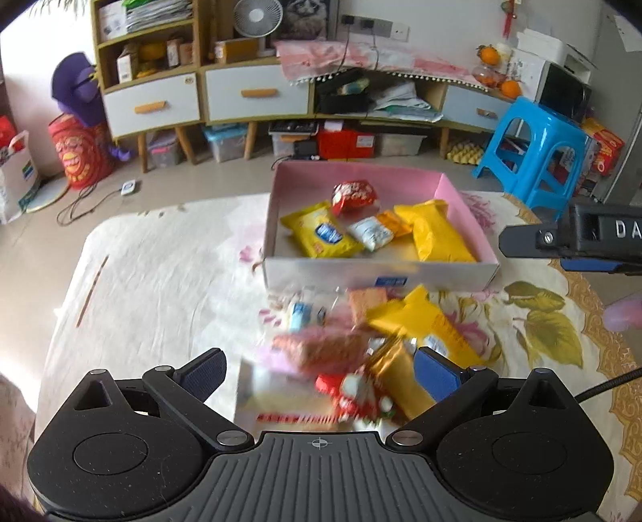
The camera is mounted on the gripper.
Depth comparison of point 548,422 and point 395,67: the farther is point 395,67.
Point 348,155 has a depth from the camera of 1137 millimetres.
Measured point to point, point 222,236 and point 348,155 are 930 millimetres apart.
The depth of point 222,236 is 352 millimetres.
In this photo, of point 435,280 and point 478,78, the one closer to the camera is point 435,280.
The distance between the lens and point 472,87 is 941 millimetres.
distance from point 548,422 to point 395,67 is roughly 1178 millimetres
